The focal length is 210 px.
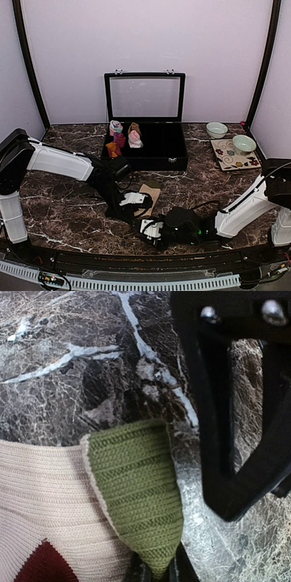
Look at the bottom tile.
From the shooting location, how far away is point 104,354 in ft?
0.365

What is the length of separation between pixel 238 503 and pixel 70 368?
10.3 centimetres

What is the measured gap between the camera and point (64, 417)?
102mm

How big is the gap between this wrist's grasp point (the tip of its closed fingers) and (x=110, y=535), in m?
0.025

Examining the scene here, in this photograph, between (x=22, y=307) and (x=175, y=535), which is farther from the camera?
(x=22, y=307)

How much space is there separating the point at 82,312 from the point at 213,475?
0.397 ft

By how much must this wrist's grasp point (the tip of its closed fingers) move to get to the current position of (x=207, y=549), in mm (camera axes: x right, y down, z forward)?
(28, 10, 12)

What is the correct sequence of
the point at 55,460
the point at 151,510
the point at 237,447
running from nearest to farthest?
the point at 151,510 → the point at 55,460 → the point at 237,447

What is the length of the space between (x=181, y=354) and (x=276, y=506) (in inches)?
4.69

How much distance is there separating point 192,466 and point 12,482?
0.093 m

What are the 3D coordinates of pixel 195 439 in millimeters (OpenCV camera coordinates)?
(28, 2, 113)

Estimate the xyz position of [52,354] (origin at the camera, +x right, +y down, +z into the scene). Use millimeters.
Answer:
(-54, -47, 105)

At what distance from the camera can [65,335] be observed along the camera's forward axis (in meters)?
0.109

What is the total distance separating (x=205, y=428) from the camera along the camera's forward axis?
6.5 centimetres

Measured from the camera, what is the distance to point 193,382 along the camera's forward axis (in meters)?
0.064

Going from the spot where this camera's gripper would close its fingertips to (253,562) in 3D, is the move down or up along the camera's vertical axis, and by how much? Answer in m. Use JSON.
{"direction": "down", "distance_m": 0.030}

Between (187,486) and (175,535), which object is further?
(187,486)

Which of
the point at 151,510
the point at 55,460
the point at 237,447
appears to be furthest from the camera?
the point at 237,447

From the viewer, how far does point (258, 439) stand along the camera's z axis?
0.400 feet

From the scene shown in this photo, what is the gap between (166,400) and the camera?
11.4 centimetres

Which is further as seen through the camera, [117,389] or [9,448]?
[117,389]

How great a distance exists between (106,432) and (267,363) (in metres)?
0.085

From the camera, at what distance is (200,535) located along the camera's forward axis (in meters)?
0.105

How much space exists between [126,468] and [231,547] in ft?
0.294

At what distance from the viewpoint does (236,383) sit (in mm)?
125

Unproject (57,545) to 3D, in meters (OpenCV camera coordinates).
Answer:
(-0.042, 0.051, 0.083)

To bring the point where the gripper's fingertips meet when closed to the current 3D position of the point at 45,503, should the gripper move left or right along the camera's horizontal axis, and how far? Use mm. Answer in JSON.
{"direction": "left", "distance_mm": 53}
